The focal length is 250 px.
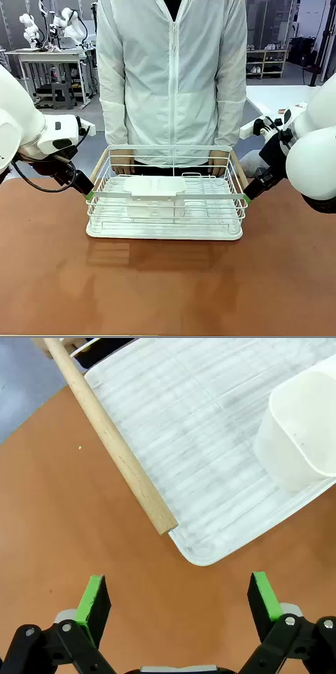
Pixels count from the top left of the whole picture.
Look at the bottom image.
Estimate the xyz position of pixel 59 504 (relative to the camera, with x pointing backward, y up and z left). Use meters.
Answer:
(-0.326, 0.003, 0.148)

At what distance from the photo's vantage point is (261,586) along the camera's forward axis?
0.119 metres

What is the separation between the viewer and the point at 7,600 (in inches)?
12.69

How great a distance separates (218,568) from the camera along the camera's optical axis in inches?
11.13

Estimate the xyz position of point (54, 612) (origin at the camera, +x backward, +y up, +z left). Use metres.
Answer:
(-0.308, -0.146, 0.158)

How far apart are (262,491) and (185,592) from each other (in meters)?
0.149

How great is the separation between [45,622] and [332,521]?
40.7cm

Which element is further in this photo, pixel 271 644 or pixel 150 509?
pixel 150 509

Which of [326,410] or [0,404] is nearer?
[326,410]

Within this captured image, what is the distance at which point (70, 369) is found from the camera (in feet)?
0.620

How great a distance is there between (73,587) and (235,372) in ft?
1.188

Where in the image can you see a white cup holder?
[315, 428]

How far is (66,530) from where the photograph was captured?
1.050 feet

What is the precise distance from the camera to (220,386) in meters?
0.307

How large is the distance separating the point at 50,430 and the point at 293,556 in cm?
37.6

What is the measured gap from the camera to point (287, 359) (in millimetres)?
297

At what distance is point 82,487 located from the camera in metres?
0.324

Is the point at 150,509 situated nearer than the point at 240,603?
Yes
